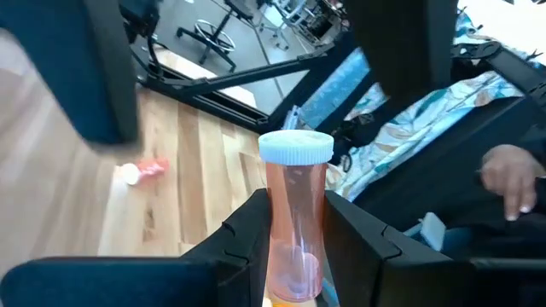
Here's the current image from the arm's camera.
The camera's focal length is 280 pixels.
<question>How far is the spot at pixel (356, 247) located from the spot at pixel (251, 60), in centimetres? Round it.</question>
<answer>332</answer>
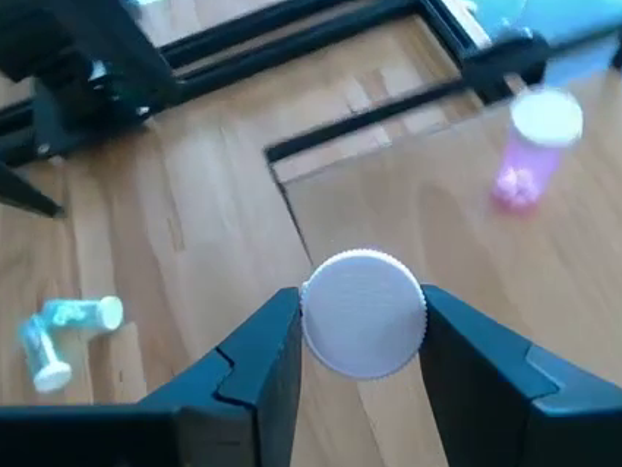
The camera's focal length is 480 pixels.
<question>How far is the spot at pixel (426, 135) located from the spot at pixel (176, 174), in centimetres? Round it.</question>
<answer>29</answer>
